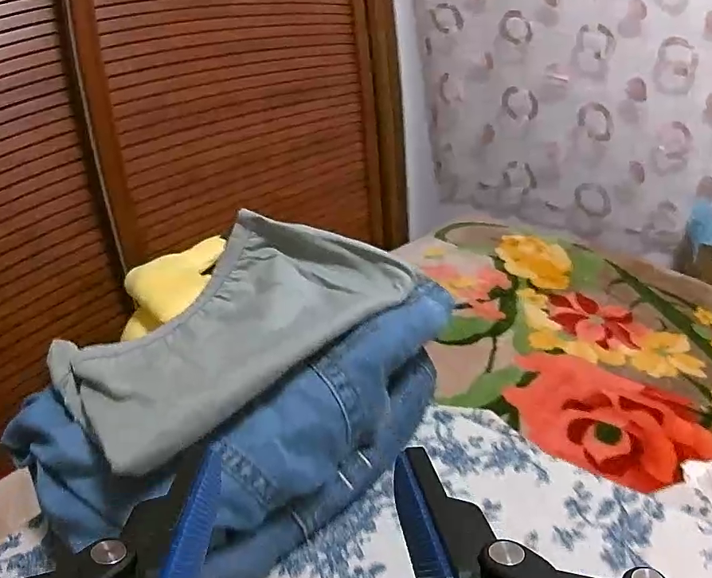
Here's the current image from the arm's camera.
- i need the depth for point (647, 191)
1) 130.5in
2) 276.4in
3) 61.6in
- 3)
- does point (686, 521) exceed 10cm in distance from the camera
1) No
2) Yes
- 2)
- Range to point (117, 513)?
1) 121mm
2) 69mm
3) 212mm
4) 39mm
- 3)
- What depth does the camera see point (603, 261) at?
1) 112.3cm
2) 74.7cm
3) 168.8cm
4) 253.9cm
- 1)
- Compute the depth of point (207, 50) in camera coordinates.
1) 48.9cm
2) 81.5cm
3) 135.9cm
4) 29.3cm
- 2)
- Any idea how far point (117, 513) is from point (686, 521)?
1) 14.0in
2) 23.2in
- 1)
